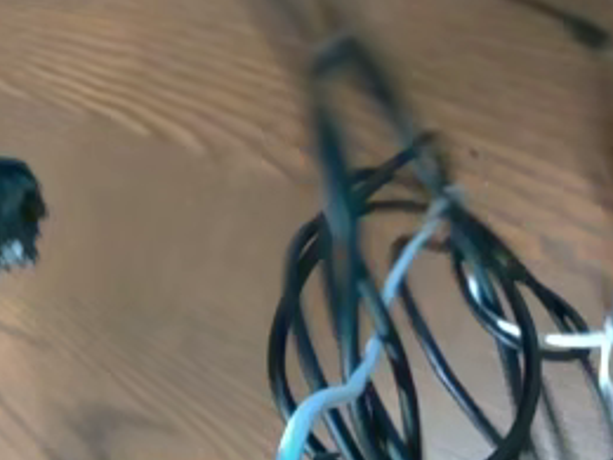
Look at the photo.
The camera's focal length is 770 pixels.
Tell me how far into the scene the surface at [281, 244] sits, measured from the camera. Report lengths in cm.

48.9

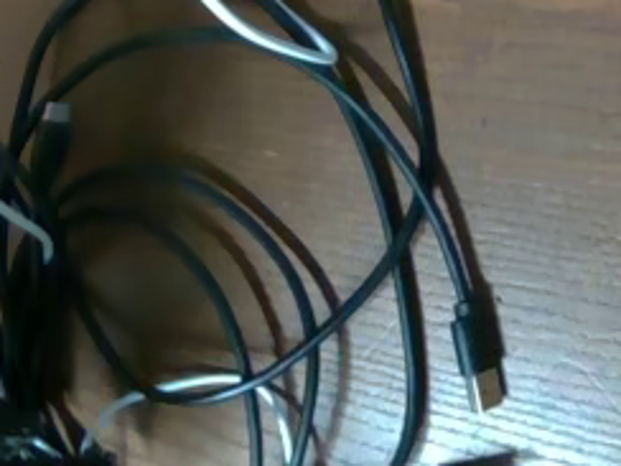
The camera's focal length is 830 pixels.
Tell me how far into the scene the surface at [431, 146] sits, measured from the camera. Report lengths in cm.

26.3

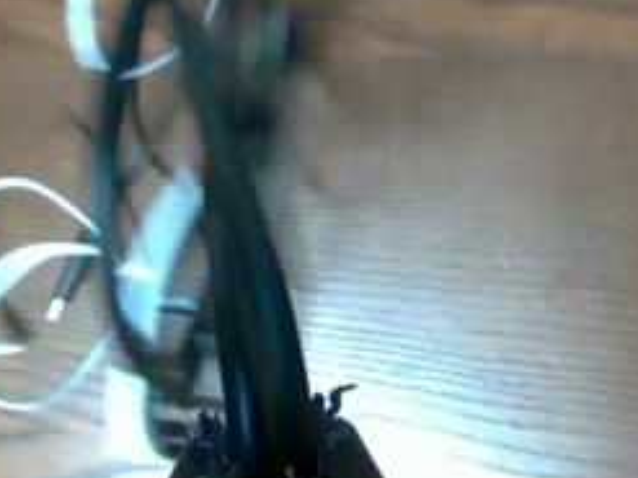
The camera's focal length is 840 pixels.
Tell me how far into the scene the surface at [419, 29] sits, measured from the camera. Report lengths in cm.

33.0

